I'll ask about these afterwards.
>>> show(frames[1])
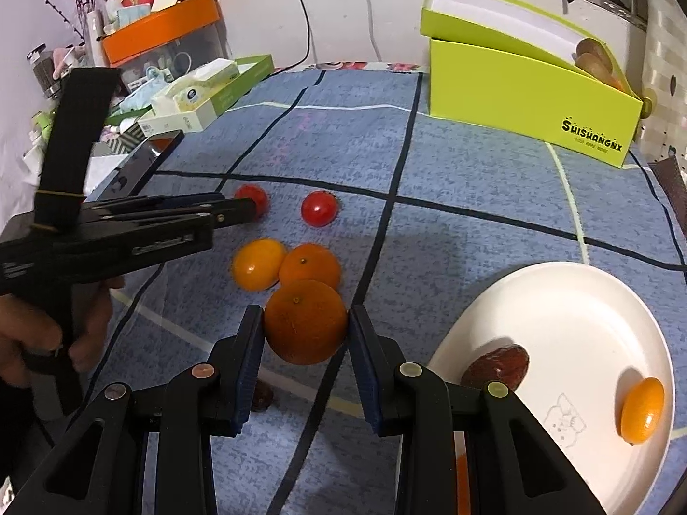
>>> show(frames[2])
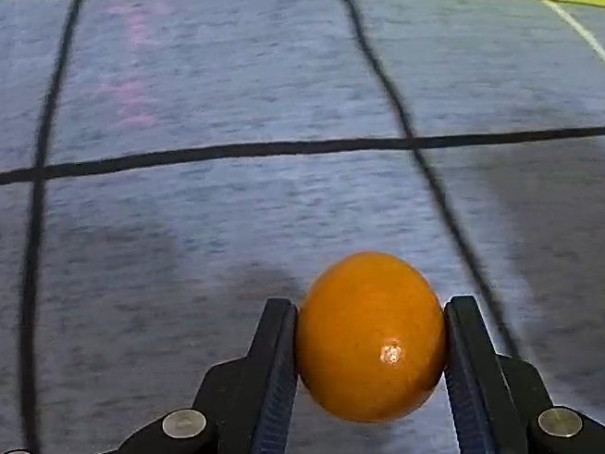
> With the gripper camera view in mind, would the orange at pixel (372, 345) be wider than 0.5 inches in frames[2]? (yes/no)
Yes
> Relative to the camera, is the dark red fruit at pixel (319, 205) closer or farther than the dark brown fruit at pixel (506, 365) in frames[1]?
farther
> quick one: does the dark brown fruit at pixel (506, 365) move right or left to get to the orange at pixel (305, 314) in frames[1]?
left
